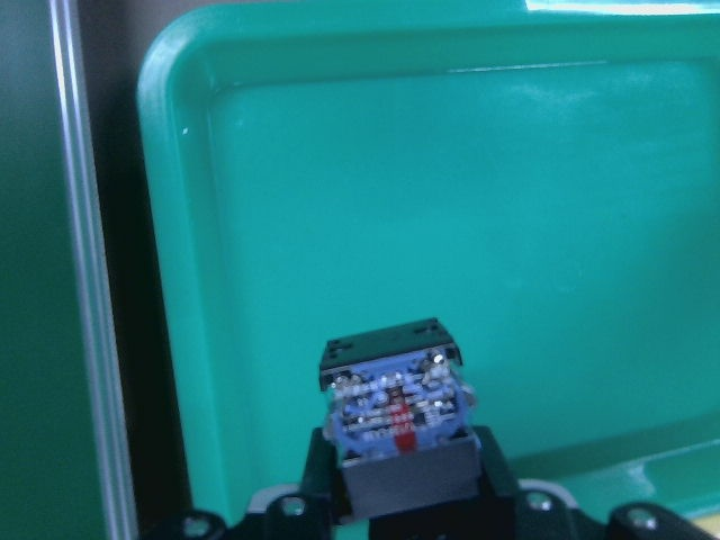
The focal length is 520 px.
what's the real distance the spot at pixel (37, 47) to the spot at pixel (431, 136)
(in mm) Digits only.
164

Tell me the distance between the camera and the spot at pixel (141, 56). (in mm) Digits only.
229

Compared with the spot at pixel (690, 380), is the spot at pixel (37, 47) farther from the camera? Answer yes or no.
No

Need depth of the spot at pixel (127, 437) from the camera. (in mm) Digits only.
182

what is distance of the spot at pixel (431, 136) to the camera
(in mm) Digits only.
255

The spot at pixel (614, 249) is how far from the camera? (in mm) Digits only.
277

Length of the straight line joining the spot at pixel (127, 437) and the spot at pixel (690, 380)? (in mm) Digits only.
286

